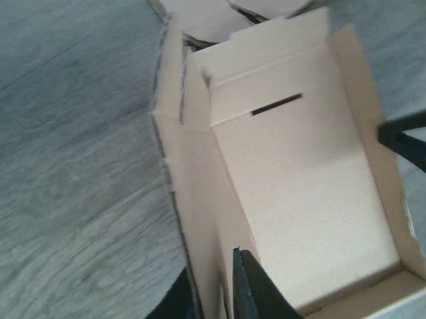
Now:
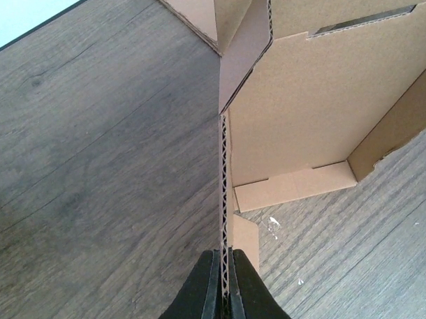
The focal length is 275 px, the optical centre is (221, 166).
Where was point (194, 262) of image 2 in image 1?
[93, 298]
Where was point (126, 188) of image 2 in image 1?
[3, 196]
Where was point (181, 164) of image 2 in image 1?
[85, 171]
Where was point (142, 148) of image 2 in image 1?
[31, 140]
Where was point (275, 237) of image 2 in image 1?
hidden
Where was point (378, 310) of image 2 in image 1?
out of view
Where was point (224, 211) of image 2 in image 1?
moved
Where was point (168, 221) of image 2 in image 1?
[63, 247]
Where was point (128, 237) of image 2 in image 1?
[5, 264]
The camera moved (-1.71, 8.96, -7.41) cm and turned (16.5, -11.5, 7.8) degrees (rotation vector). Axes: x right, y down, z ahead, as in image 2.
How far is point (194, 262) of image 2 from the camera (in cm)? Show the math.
Match in image 1: (93, 298)
Lens distortion: small
Without the rotation = (93, 298) rotated by (-16.5, 11.5, -7.8) degrees = (163, 416)
Shift in y = 416 - 262 = 154 px
Pixels from centre = 416 - 166 = 250 px
Depth = (focal length * move down - pixels from centre * move ahead) / shift = (275 * 8.96 - 250 * (-7.41)) / 154 = (2464 - (-1852.5)) / 154 = 4316.5 / 154 = 28.0 cm
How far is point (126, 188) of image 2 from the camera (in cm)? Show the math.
Match in image 1: (3, 196)
Lens distortion: small
Without the rotation = (3, 196) rotated by (-16.5, 11.5, -7.8) degrees = (78, 297)
Shift in y = 297 - 188 = 109 px
Pixels from centre = 297 - 166 = 131 px
Depth = (focal length * move down - pixels from centre * move ahead) / shift = (275 * 8.96 - 131 * (-7.41)) / 109 = (2464 - (-970.71)) / 109 = 3434.71 / 109 = 31.5 cm
